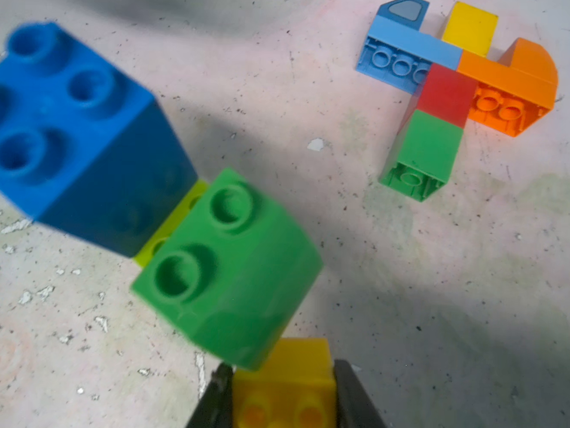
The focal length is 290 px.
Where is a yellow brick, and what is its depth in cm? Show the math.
Position in the image: (471, 23)
Edge pixels: (448, 20), (492, 37)
Size in pixels = √((492 − 448)² + (37 − 20)²) = 47 px
Physical size ≈ 3.2 cm
Distance from the camera = focal length × physical size / size in pixels = 290 × 3.2 / 47 = 19.7 cm
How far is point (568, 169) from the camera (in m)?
0.210
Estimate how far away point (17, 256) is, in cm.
18.4
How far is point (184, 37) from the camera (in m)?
0.242
